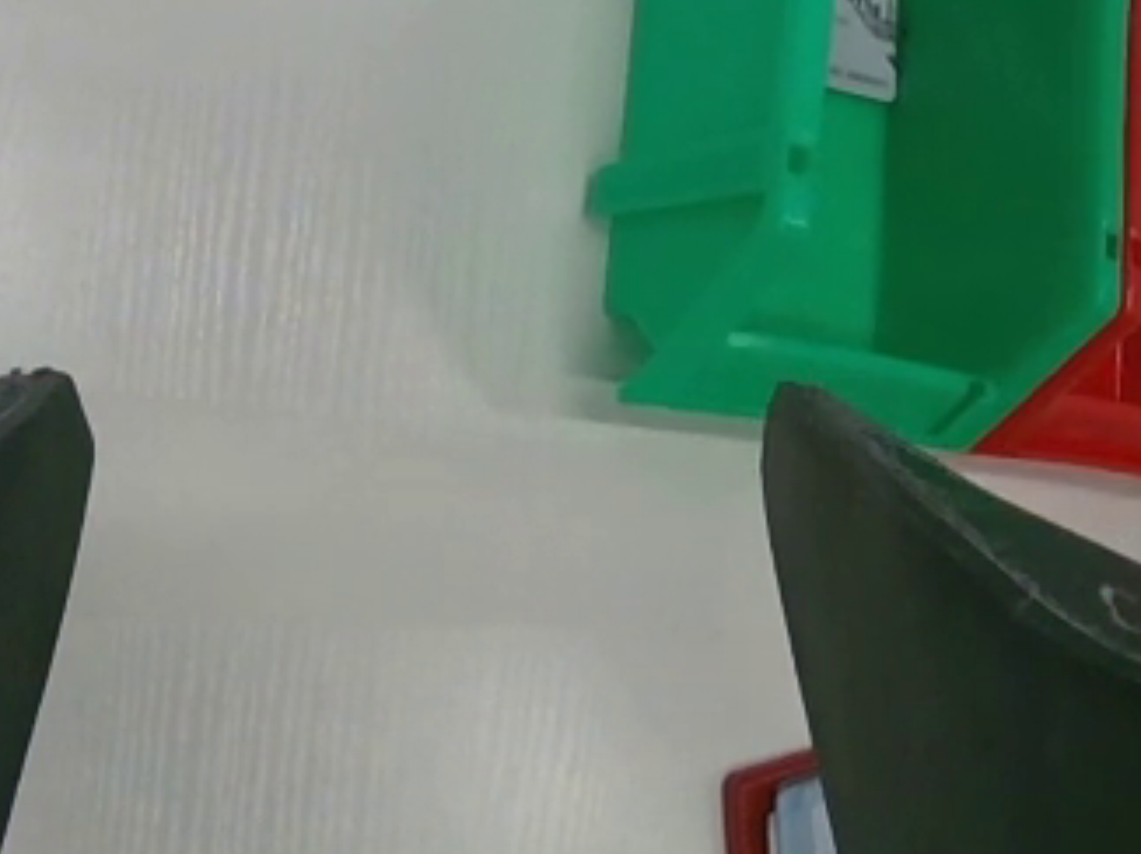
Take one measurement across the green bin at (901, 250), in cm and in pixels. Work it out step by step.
Real span ≈ 13.2 cm
Edge pixels: (636, 27), (1126, 82)
Span in pixels = √((1126 - 636)² + (82 - 27)²) = 493 px
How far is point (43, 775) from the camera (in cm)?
28.9
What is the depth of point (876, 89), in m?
0.42
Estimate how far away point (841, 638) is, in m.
0.11
